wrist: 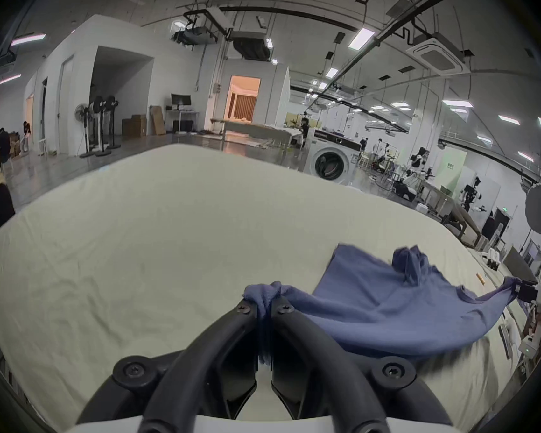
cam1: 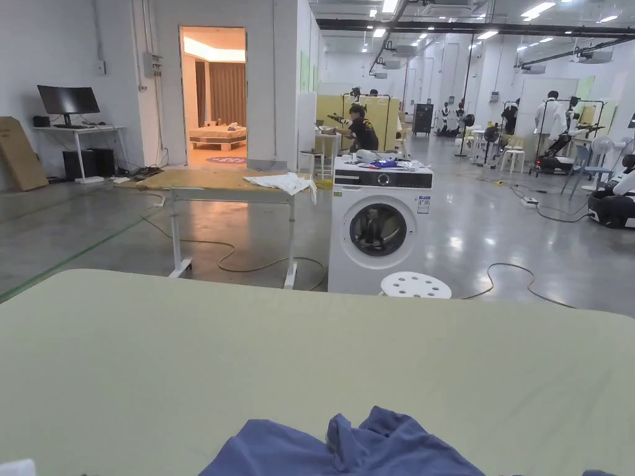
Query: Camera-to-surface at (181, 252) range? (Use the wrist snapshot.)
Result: Depth: 278 millimeters.
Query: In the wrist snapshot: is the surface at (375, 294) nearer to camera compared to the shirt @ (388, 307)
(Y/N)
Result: N
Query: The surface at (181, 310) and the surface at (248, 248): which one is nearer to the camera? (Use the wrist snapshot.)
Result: That would be the surface at (181, 310).
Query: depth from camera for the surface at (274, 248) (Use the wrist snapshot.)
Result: Around 353 millimeters.
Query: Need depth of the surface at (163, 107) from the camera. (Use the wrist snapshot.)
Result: It's about 4066 millimeters away.
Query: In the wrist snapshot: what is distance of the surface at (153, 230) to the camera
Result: It's about 301 millimeters away.
